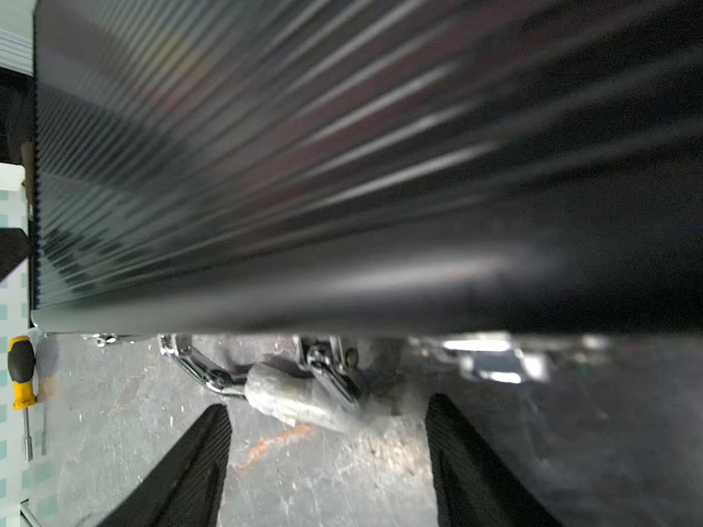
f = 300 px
The point at (2, 151) and the point at (21, 466): which is further from the camera? Answer in a sentence.

That would be the point at (21, 466).

Which one's further back, the point at (632, 437) or the point at (1, 348)? Answer in a sentence.

The point at (1, 348) is farther.

Is it the point at (652, 393) or the point at (39, 75) that's farther from the camera? Answer in a sentence.

I'd go with the point at (39, 75).

Could you estimate how far the point at (571, 385) is from the camera? Answer in a sentence.

Its depth is about 8.4 cm.

What is the true 3D distance from the point at (632, 437) to the point at (652, 393)? Tell me briefly.

About 1.1 cm, straight-line.

